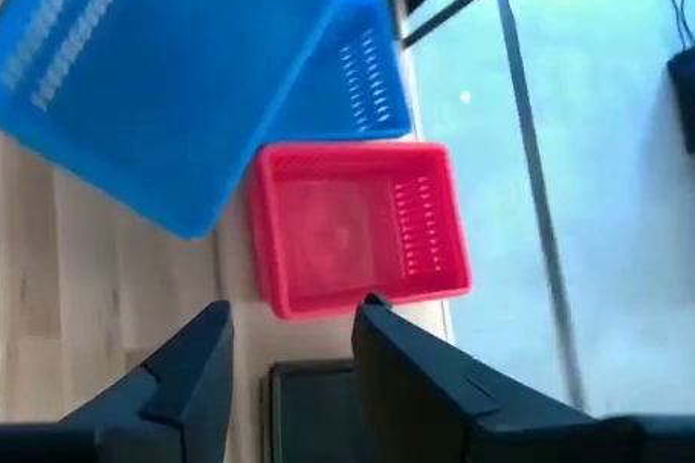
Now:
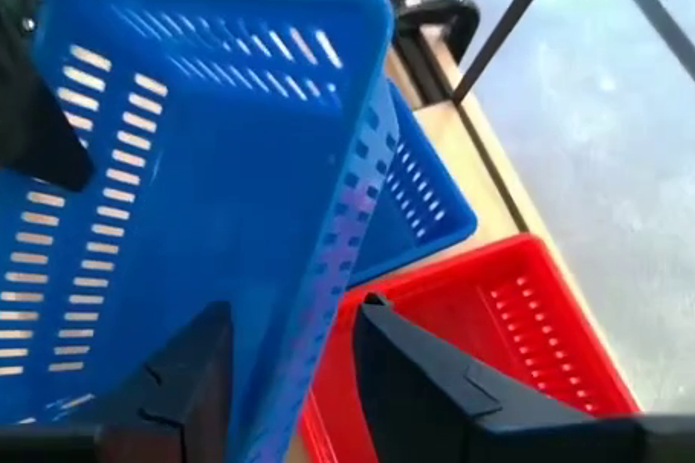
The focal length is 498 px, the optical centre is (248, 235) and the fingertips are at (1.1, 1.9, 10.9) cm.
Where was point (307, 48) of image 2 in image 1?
out of view
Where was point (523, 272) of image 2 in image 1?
[425, 173]
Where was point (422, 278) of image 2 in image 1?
[348, 155]
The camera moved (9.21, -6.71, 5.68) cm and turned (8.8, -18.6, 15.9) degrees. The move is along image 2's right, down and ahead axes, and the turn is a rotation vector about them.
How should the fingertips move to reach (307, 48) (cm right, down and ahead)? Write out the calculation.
Match in image 1: out of view, so can't triangulate
Depth: about 14.1 cm
Right of the camera = (x - centre x) * depth / focal length = (307 - 248) * 14.1 / 498 = 1.7 cm
Down from the camera = (y - centre y) * depth / focal length = (48 - 235) * 14.1 / 498 = -5.3 cm
From the fingertips = (right, down, depth) - fingertips = (1.7, -5.3, 14.1) - (1.1, 1.9, 10.9) = (0.6, -7.2, 3.2) cm
Between the fingers? no
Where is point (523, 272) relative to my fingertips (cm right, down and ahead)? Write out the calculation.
Match in image 1: (425, 173)
Lens distortion: small
Corrected for the turn = (425, 173) rotated by (-8.8, 18.6, -15.9) degrees = (613, 166)
Disparity in y = 166 - 272 = -106 px
Pixels from centre = 166 - 235 = -69 px
Depth = (focal length * move down - pixels from centre * move ahead) / disparity = (498 * (-6.71) - (-69) * 5.68) / (-106) = (-3341.58 - (-391.92)) / (-106) = -2949.66 / (-106) = 27.8 cm
Right of the camera: about 15.5 cm
Down from the camera: about 2.1 cm
From the fingertips = (right, down, depth) - fingertips = (15.5, 2.1, 27.8) - (1.1, 1.9, 10.9) = (14.4, 0.2, 16.9) cm
Between the fingers? no
